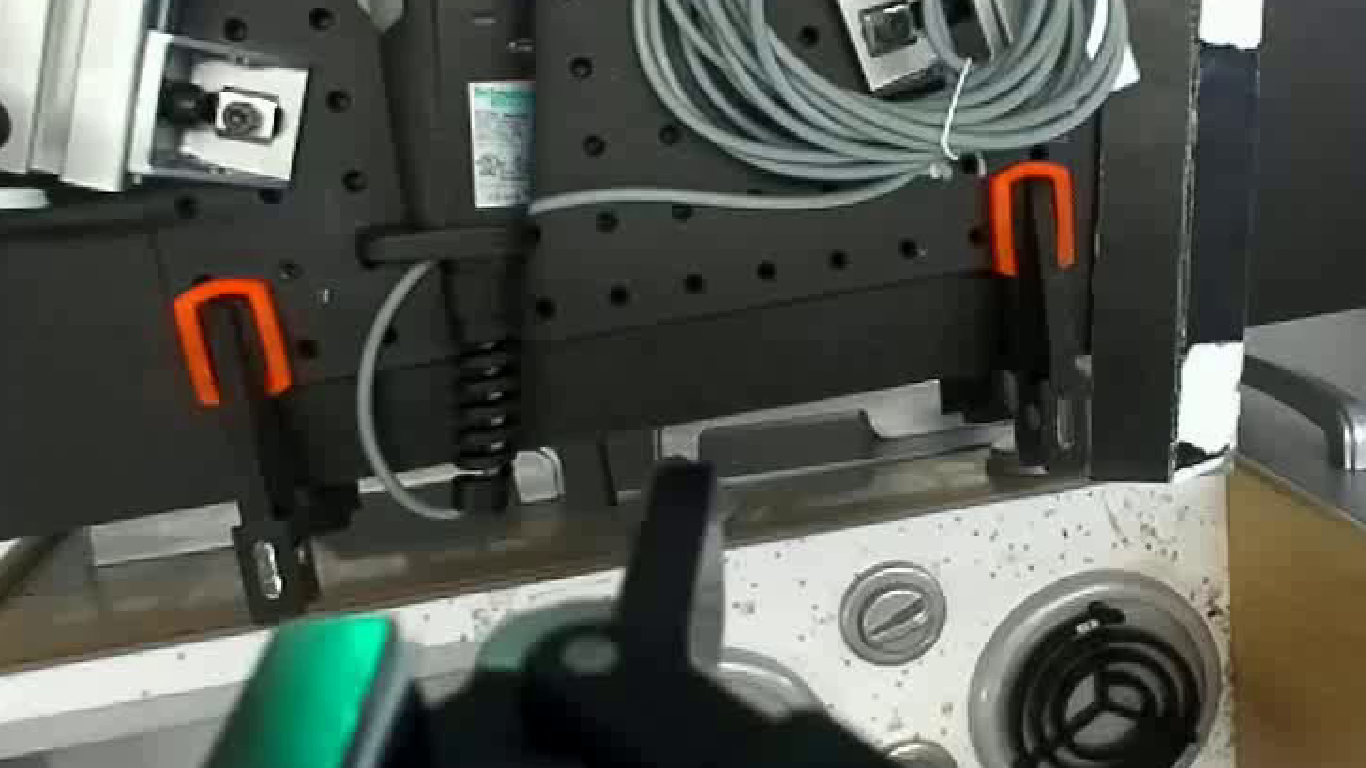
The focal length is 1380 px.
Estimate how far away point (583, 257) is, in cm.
46.7
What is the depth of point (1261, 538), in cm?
66.7
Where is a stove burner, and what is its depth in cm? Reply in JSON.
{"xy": [1106, 710], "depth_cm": 69.0}
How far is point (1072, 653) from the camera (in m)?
0.681
